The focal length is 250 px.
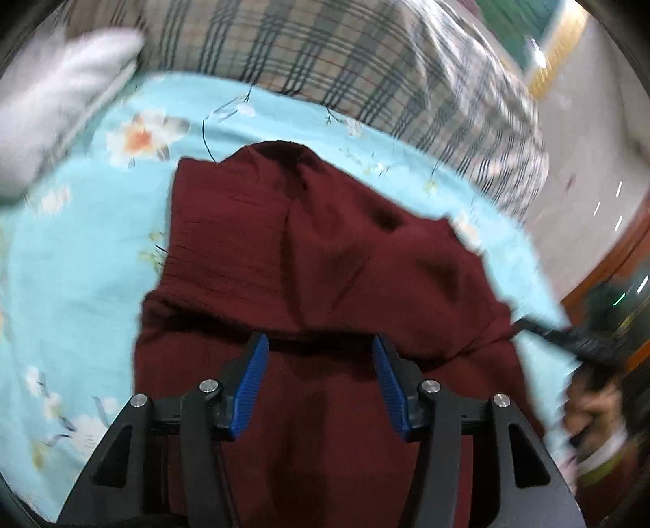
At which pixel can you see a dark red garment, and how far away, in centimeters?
(309, 252), 16.9 centimeters

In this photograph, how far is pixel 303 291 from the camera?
156 mm

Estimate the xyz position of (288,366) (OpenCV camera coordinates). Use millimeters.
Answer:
(-19, 58, 145)

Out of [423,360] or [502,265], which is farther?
[502,265]

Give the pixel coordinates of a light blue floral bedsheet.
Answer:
(73, 252)

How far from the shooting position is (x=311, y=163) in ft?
0.81

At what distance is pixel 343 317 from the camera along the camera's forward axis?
0.501 feet

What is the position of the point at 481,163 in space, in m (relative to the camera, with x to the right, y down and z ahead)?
(0.447, -0.301, 0.540)

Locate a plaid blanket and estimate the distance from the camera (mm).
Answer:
(366,61), 317 mm

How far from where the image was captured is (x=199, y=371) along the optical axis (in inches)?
4.51

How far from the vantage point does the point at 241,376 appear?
0.270 feet

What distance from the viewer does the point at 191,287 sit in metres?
0.13

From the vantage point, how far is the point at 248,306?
0.14 meters

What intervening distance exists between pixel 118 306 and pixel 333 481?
16.3 cm

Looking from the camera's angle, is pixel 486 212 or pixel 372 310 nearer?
pixel 372 310

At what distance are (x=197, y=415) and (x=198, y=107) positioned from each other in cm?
35.9

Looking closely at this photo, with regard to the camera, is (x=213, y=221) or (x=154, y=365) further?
(x=213, y=221)

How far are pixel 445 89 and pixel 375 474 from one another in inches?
24.11

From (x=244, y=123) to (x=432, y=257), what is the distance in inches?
11.35

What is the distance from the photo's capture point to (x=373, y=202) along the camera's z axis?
25.5 cm

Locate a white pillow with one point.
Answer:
[53,106]
